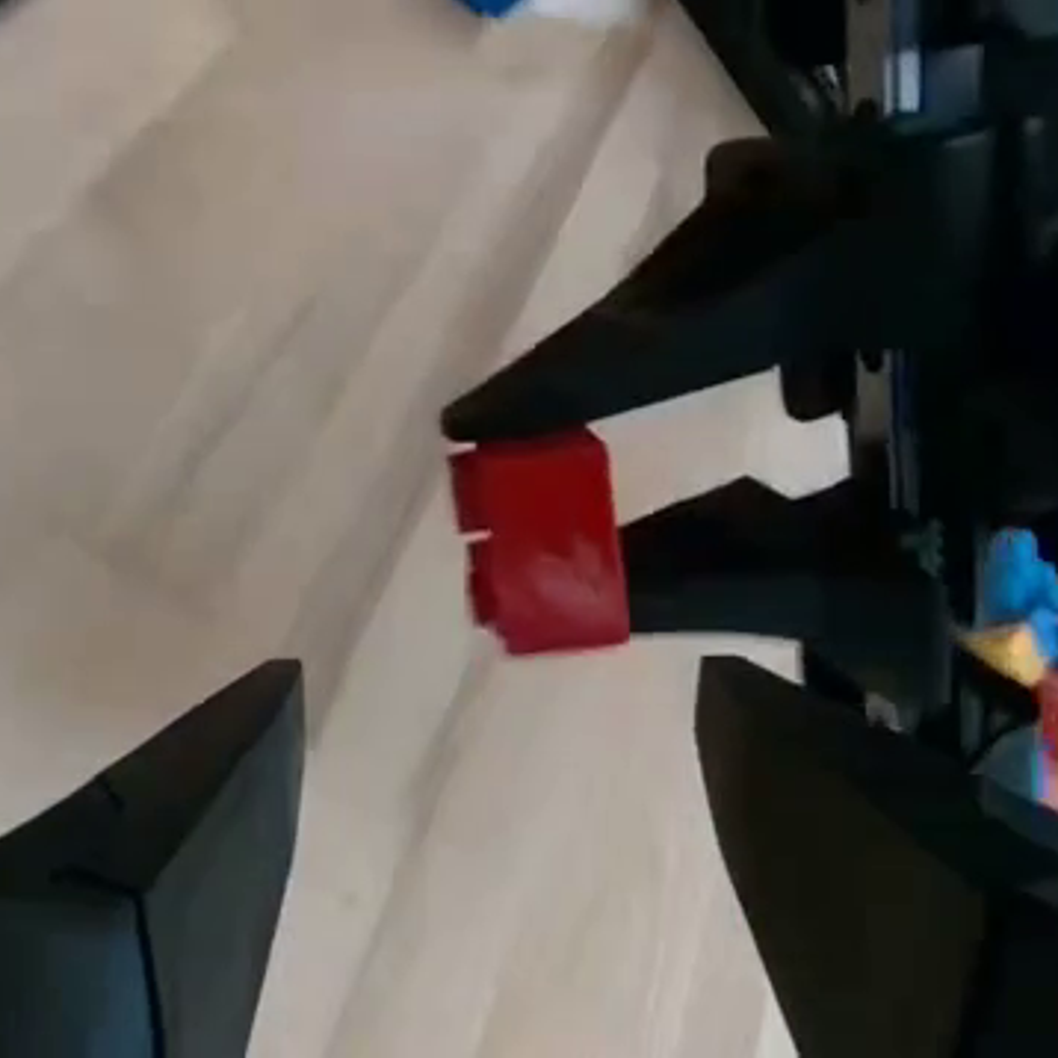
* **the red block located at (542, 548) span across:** 2.3 centimetres
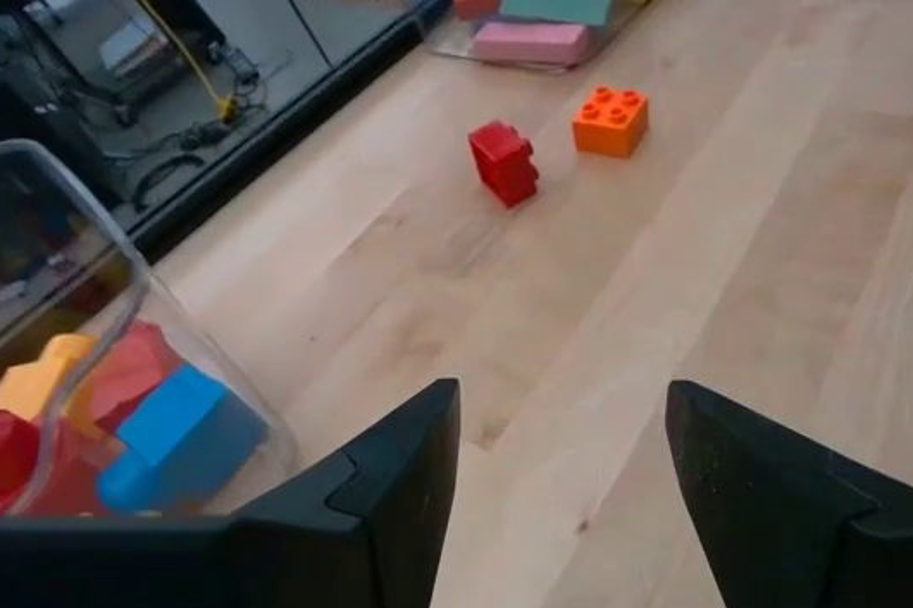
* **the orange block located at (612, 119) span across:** 4.1 centimetres
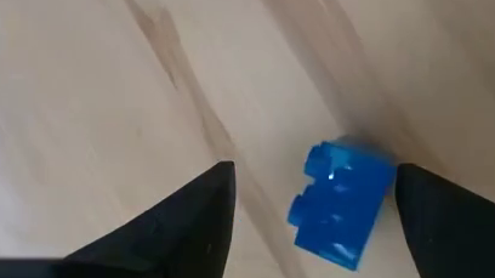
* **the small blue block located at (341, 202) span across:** 2.3 centimetres
